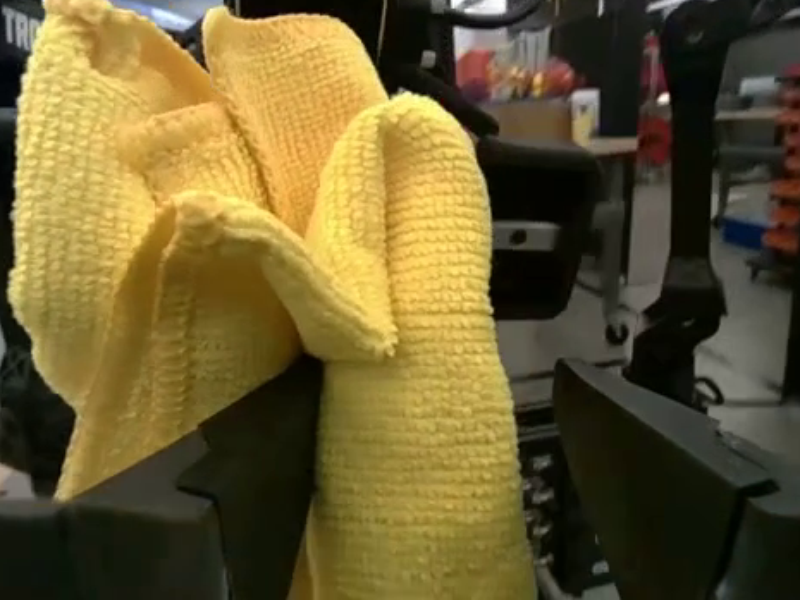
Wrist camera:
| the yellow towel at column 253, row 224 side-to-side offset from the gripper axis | left: 0.031 m |
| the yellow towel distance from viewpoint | 0.085 m |
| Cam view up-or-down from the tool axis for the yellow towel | up |
